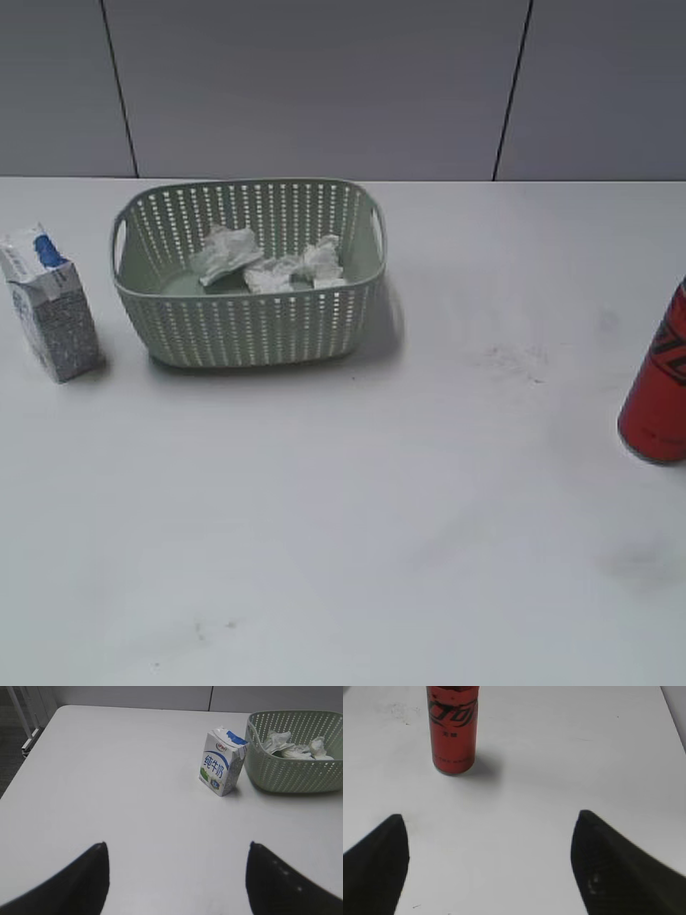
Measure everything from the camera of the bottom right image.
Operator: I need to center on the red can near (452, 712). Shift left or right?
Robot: Left.
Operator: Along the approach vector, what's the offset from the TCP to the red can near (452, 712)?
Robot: About 213 millimetres.
